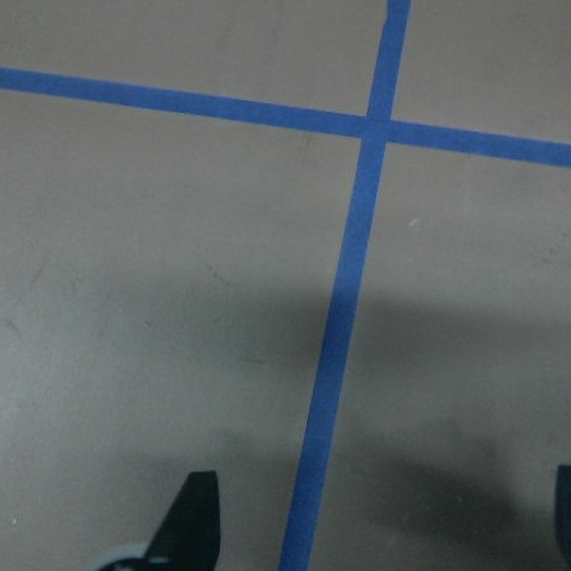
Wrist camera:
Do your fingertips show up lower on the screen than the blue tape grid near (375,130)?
yes
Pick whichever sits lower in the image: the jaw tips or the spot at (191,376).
the jaw tips
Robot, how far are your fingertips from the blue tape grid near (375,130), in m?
0.139 metres
